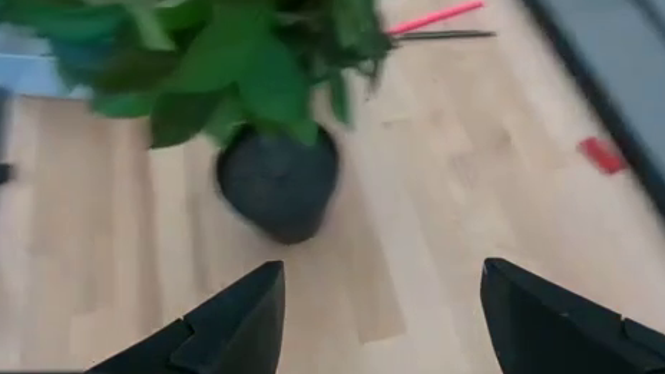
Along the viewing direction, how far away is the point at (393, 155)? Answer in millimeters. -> 546 millimeters, roughly.
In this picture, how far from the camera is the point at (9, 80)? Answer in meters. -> The depth is 0.582 meters.
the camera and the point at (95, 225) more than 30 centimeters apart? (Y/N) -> Y
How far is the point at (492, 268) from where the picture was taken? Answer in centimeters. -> 9.9 centimeters, roughly.
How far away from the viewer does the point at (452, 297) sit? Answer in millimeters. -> Somewhere near 458 millimeters.
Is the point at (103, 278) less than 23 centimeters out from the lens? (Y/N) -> N
